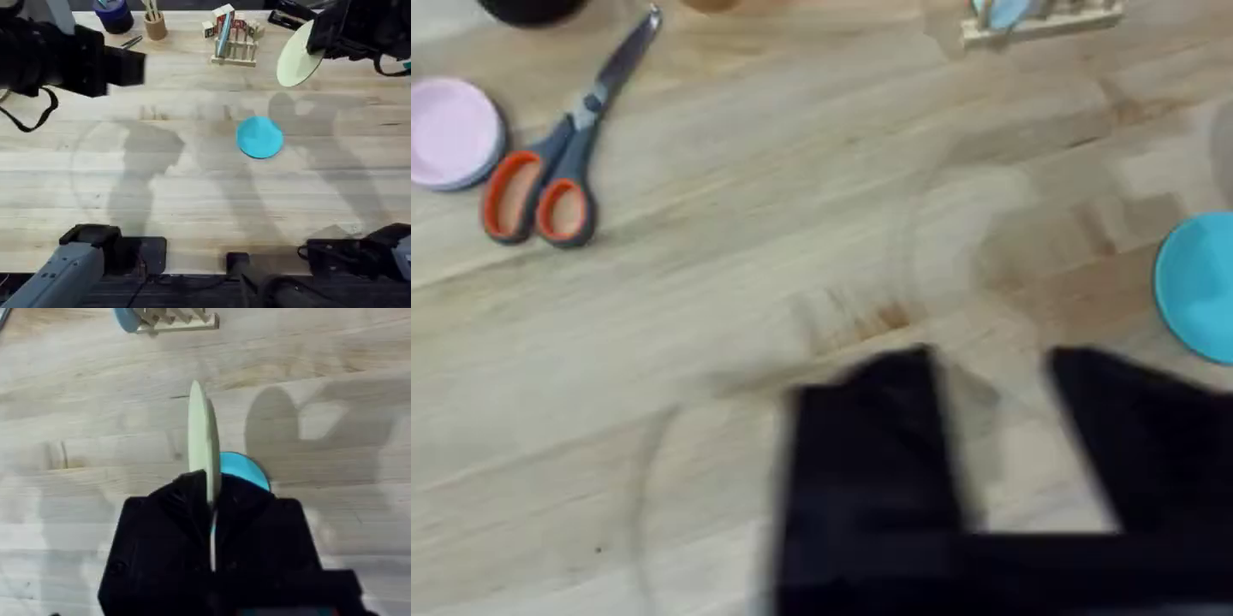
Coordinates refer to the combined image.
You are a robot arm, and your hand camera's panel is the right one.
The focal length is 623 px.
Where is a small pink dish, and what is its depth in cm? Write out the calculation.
Location: (441, 132)
Edges: (411, 183), (475, 85)
Size in the image = √((475 − 411)² + (183 − 85)²) = 117 px
Physical size ≈ 8.2 cm
Distance = focal length × physical size / size in the image = 623 × 8.2 / 117 = 43.7 cm
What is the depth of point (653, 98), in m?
0.469
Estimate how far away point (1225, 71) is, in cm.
49.4
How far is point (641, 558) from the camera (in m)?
0.416
